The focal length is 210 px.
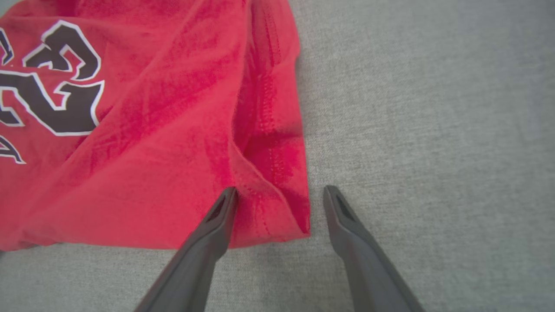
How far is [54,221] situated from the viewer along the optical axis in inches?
5.09

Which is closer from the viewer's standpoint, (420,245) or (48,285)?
(420,245)

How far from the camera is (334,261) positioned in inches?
3.53

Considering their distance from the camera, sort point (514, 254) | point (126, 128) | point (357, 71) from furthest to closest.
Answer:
point (126, 128), point (357, 71), point (514, 254)

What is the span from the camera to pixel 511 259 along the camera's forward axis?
0.072m

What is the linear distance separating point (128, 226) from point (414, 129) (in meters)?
0.155

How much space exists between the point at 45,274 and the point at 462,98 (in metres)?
0.270

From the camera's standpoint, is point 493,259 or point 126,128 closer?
point 493,259

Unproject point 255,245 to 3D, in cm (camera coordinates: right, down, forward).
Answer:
(-1.1, 3.4, 10.2)

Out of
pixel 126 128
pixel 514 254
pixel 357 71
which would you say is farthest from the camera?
pixel 126 128

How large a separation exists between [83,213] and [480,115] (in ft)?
0.684

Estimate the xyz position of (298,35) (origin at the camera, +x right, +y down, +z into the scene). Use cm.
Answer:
(1.1, -7.5, 11.4)

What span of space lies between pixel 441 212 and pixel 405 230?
1.5 centimetres

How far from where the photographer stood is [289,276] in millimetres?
94

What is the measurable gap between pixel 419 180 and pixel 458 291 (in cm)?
4.3

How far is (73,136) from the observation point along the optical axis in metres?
0.132

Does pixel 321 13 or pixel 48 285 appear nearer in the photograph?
pixel 321 13

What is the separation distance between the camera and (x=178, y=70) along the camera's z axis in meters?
0.120

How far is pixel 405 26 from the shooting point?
98 mm

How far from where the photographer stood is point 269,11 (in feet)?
0.384

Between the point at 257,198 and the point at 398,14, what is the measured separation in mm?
113

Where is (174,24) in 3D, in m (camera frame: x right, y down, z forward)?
(-0.066, -0.096, 0.134)

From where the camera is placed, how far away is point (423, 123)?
3.49 inches
